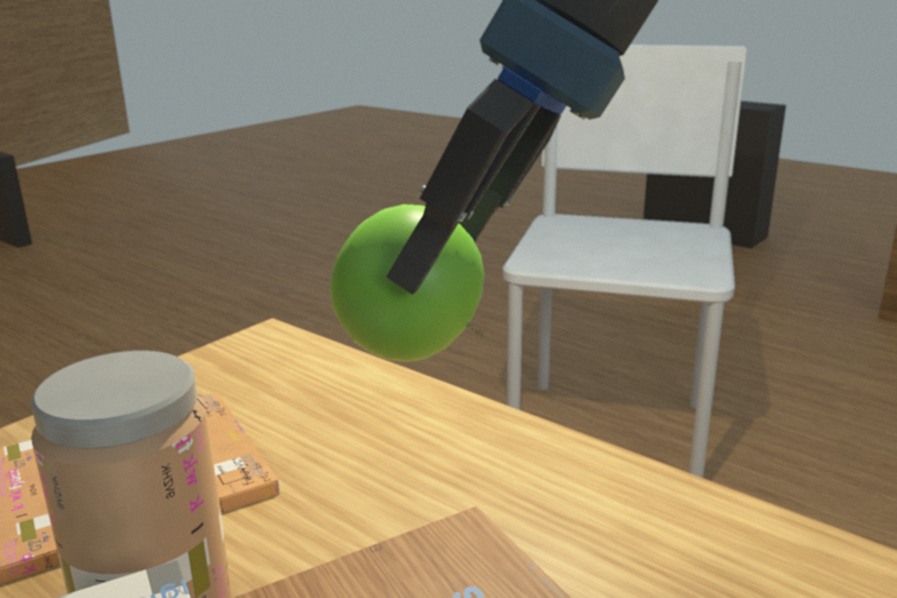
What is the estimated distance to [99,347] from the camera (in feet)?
7.860

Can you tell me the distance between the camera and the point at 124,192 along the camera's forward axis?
404.6 centimetres

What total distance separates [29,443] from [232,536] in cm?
19.3

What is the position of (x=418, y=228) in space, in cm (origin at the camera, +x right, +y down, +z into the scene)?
(-1.4, -3.2, 37.3)

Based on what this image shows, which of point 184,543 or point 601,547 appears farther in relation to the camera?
point 601,547

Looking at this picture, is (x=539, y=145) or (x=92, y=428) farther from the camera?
(x=539, y=145)

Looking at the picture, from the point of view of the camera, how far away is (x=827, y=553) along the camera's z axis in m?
0.492

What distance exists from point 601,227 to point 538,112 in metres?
1.463

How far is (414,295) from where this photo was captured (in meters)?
0.390

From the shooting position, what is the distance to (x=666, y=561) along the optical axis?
1.599 ft

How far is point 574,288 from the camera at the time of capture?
1585mm

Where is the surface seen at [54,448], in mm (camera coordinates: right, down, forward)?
(-177, 67, 372)

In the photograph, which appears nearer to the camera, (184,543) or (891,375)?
(184,543)

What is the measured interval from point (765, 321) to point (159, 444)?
2.388 metres

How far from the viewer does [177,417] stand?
1.260 ft

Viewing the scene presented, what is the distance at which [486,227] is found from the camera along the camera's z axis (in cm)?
342.8

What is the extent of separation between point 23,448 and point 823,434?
1773 millimetres

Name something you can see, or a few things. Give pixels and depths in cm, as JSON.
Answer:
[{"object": "jar", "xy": [130, 472], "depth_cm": 37.1}]
